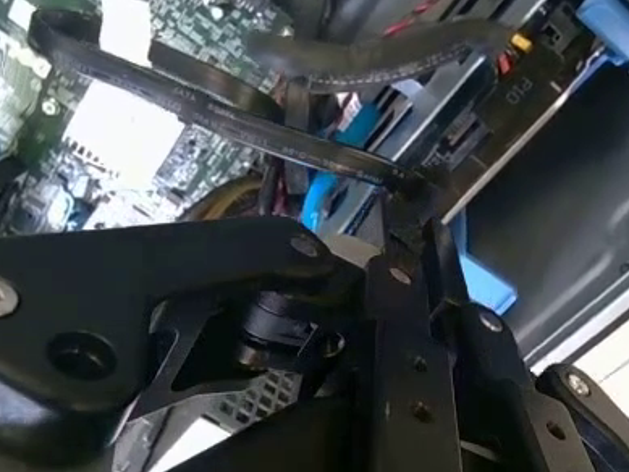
how far away is the point at (x=21, y=261) from the camera in this shot
Use centimetres. A rough figure will do.

8

how far away is the point at (x=584, y=228) from the camera in this shot
Use centimetres. A rough figure will do.

20

how far away is the point at (x=41, y=220) from the camera in this shot
Use centimetres. A rough figure will do.

36

how far away is the point at (x=21, y=144) from the camera in this shot
Use centimetres. A rough figure will do.

34

